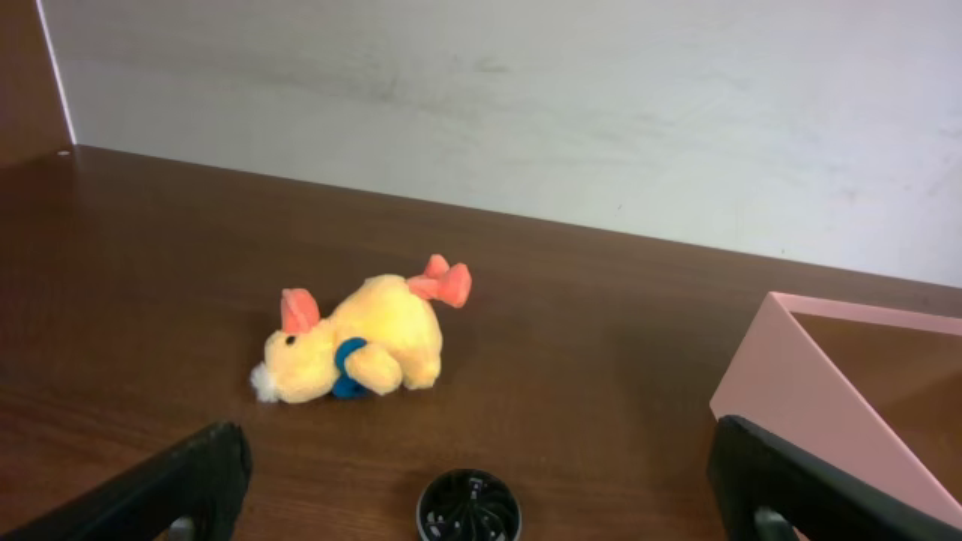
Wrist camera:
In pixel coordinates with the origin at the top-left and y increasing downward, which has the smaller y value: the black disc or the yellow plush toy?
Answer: the yellow plush toy
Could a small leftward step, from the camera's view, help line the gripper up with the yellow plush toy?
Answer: yes
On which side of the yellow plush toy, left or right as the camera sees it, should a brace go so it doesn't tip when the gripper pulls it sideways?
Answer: right
